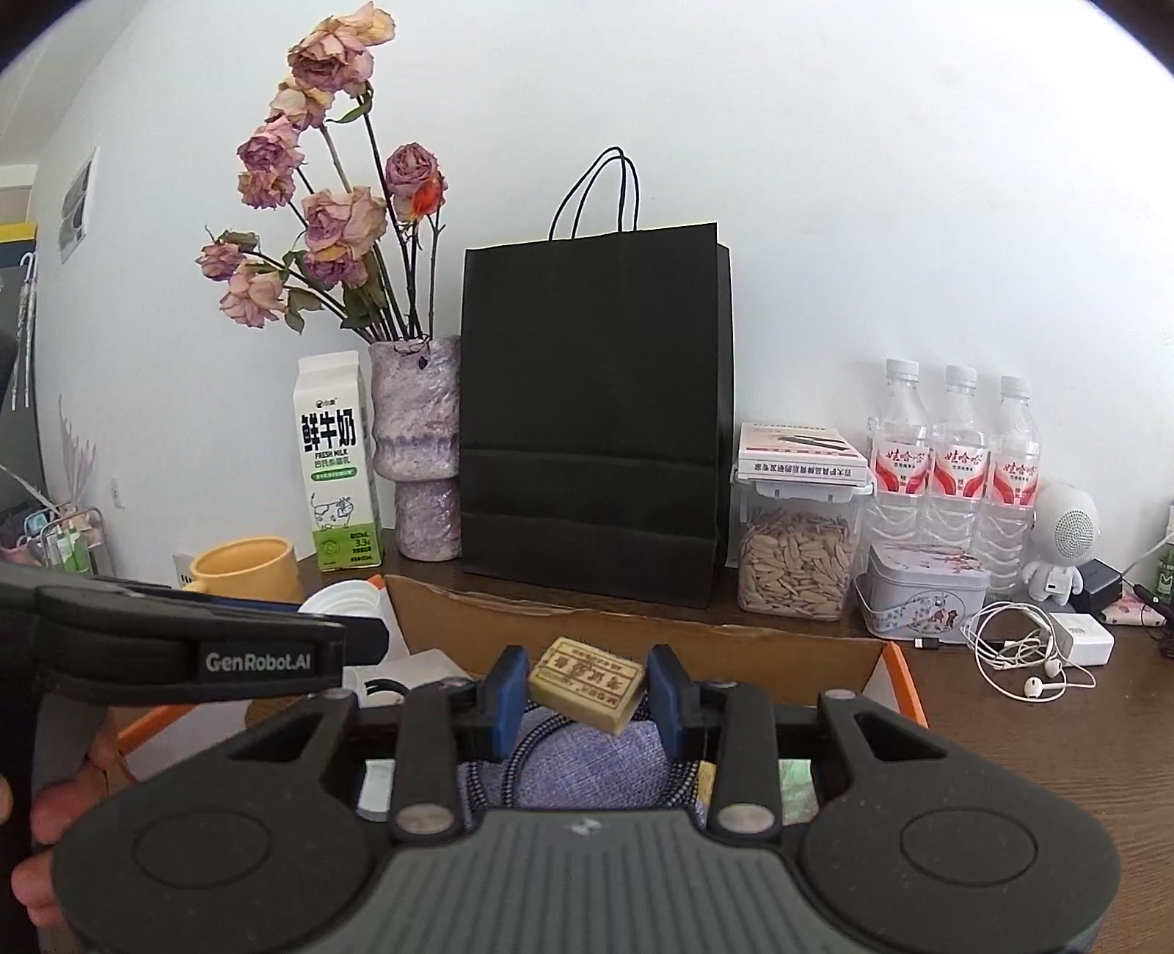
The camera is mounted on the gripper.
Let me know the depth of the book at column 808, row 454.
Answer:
37 cm.
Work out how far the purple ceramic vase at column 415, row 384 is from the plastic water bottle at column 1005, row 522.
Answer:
59 cm.
